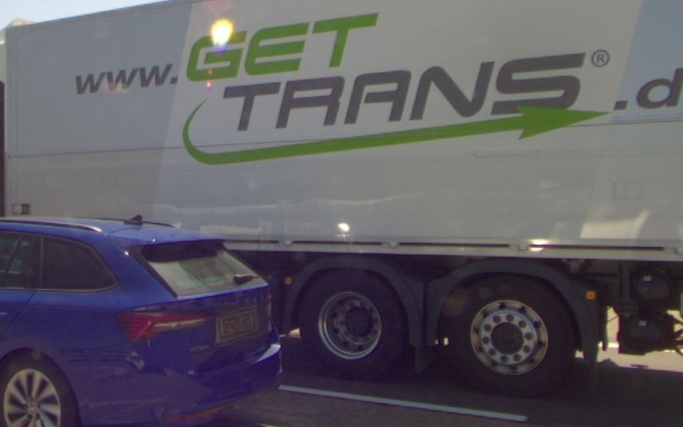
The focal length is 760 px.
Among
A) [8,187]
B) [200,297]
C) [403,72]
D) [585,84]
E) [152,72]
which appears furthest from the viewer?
[8,187]

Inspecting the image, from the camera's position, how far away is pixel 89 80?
806 centimetres

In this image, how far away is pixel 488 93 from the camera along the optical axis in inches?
262

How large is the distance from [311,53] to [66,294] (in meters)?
3.68

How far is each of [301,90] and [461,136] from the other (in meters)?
1.52

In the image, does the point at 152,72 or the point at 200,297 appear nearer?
the point at 200,297

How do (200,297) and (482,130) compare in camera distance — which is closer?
(200,297)

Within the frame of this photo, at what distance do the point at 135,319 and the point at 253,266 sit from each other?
1038mm

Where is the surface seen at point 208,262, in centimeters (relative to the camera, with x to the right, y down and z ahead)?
(-81, 29, 458)

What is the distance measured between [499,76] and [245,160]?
2.40 metres

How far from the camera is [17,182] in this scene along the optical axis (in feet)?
27.4

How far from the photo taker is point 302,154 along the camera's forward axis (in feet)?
23.7

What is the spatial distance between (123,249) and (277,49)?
341 centimetres

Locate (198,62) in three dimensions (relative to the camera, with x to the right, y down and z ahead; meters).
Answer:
(-1.44, -1.48, 7.61)

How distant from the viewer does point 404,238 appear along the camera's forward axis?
269 inches

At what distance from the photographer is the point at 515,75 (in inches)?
260

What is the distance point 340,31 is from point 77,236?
352 cm

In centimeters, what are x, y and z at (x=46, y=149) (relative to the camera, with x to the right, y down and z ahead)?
(-333, -70, 820)

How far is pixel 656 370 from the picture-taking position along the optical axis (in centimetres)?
813

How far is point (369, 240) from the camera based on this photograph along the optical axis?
6959mm

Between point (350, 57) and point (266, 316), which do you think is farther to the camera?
point (350, 57)

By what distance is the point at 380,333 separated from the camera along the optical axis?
7174 mm

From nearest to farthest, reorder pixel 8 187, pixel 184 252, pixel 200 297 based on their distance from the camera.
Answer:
pixel 200 297, pixel 184 252, pixel 8 187
